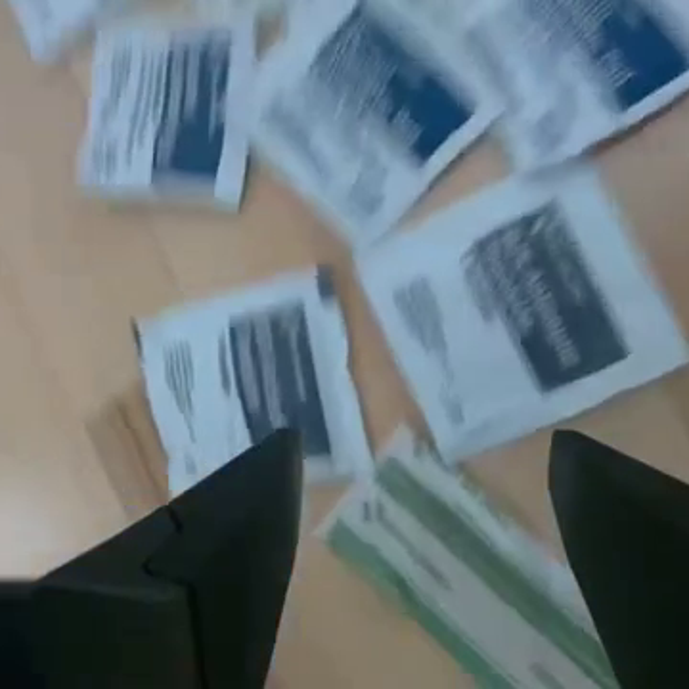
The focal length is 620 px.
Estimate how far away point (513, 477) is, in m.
0.138
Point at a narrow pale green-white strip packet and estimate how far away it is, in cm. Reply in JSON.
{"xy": [464, 571], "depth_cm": 14.1}
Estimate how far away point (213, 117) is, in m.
0.159
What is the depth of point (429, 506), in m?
0.143
